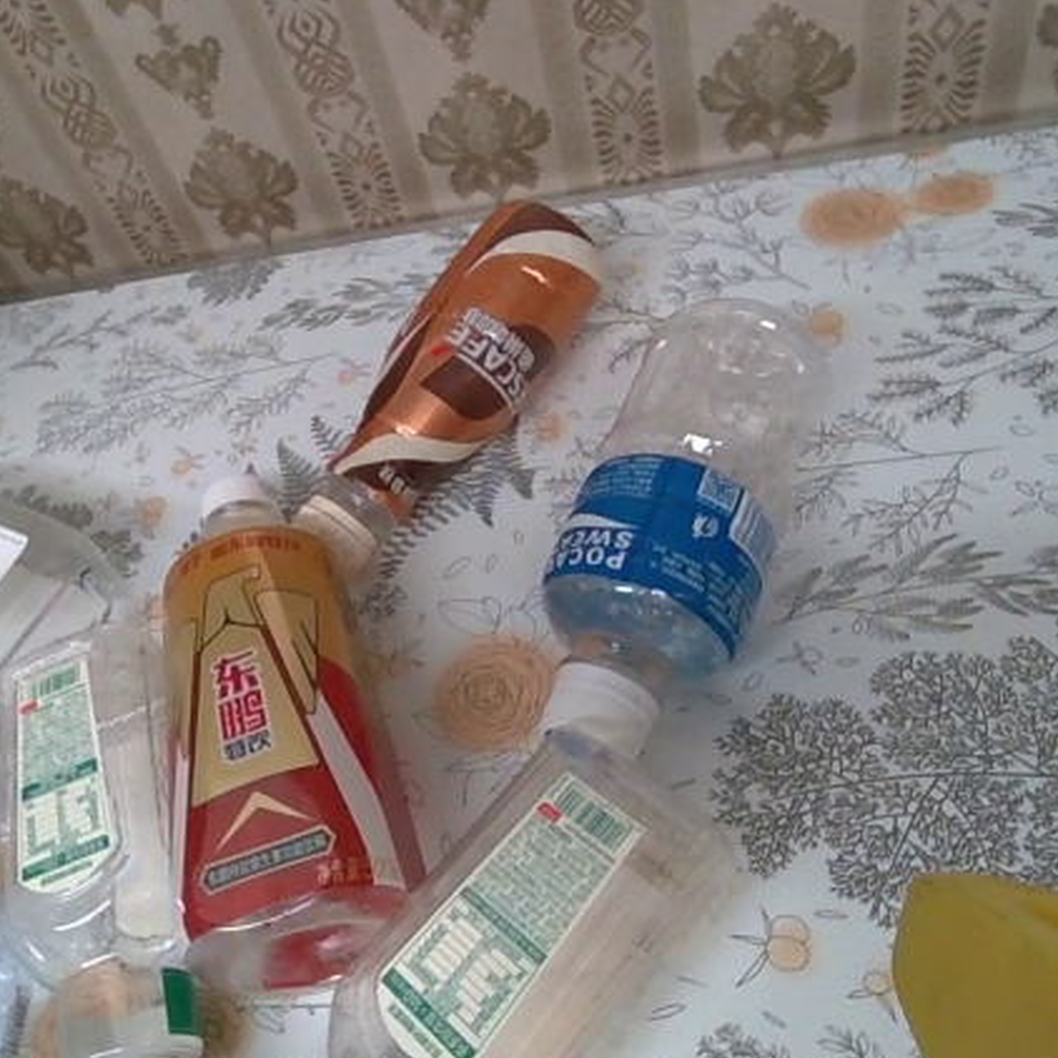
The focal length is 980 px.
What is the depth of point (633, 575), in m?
0.278
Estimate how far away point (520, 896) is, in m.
0.239
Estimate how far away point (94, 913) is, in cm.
28.0
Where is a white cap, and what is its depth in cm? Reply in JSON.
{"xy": [595, 698], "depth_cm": 27.7}
